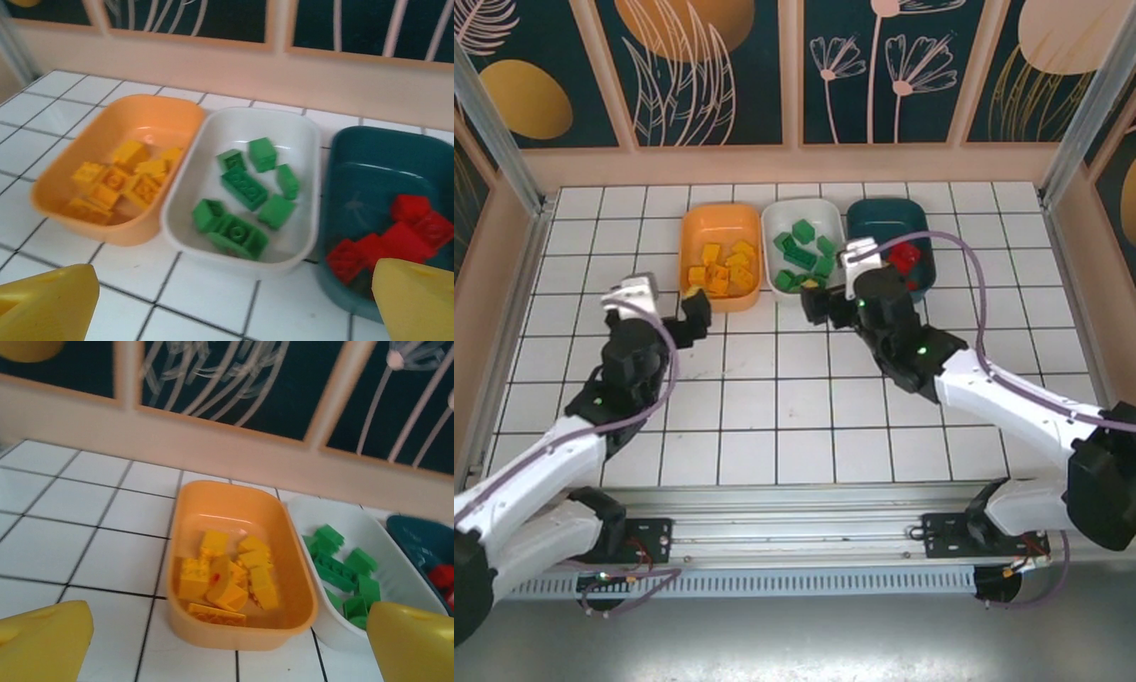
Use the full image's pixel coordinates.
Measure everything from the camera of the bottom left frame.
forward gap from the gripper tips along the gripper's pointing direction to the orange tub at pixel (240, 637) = 12.1 cm
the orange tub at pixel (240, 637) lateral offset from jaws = right 1.3 cm
